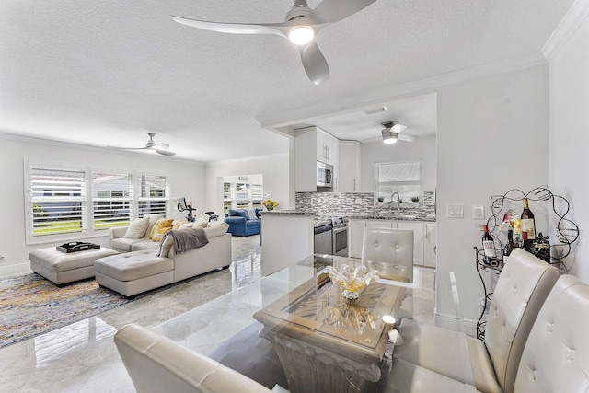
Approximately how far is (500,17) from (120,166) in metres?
7.14

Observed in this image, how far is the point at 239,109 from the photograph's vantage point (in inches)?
131

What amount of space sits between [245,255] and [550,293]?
5.02m

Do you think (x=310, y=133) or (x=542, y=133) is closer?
(x=542, y=133)

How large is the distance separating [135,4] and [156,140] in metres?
4.05

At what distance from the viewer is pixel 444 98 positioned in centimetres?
239

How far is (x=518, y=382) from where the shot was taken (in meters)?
0.94

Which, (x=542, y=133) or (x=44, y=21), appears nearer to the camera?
(x=44, y=21)

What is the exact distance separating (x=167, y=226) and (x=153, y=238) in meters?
0.35

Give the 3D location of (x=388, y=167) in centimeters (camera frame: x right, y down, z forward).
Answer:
(203, -64, 537)

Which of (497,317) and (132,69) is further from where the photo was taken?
(132,69)

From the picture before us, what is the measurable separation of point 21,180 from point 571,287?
696 cm

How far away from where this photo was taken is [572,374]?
0.67 metres

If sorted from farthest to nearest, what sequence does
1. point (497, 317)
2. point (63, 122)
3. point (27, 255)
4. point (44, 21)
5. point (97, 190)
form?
1. point (97, 190)
2. point (27, 255)
3. point (63, 122)
4. point (44, 21)
5. point (497, 317)

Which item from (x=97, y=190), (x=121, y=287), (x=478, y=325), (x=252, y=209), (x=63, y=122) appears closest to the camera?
(x=478, y=325)

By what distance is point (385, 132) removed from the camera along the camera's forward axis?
3963 millimetres

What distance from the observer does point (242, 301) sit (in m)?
1.80

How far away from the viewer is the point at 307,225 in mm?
3576

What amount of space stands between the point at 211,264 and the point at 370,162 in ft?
12.6

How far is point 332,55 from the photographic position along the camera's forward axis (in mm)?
2062

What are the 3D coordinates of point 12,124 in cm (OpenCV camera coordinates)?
(-428, -109, 378)

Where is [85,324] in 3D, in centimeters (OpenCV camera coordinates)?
(-211, 129, 251)

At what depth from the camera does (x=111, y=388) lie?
5.54 feet
